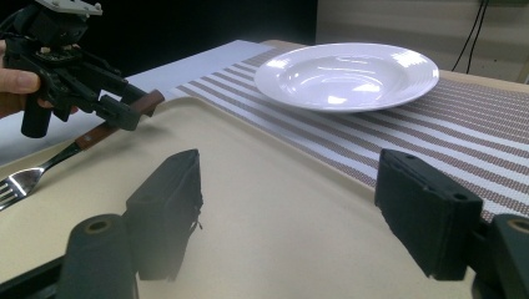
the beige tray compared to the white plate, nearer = The beige tray.
